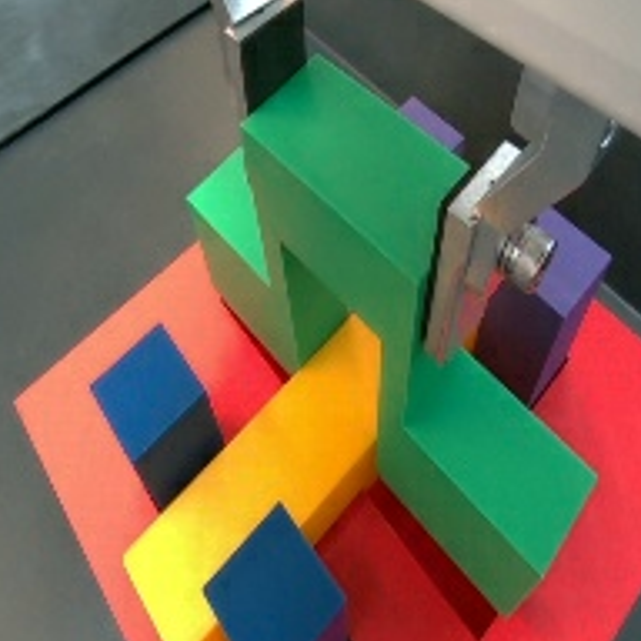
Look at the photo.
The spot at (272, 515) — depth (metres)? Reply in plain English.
The spot at (272, 515) sits 0.156 metres from the camera.

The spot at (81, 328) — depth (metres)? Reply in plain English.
The spot at (81, 328) sits 0.326 metres from the camera.

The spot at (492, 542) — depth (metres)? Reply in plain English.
The spot at (492, 542) sits 0.156 metres from the camera.

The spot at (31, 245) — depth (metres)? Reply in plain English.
The spot at (31, 245) sits 0.358 metres from the camera.

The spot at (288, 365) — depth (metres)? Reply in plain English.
The spot at (288, 365) sits 0.220 metres from the camera.

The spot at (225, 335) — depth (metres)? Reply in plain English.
The spot at (225, 335) sits 0.253 metres from the camera.

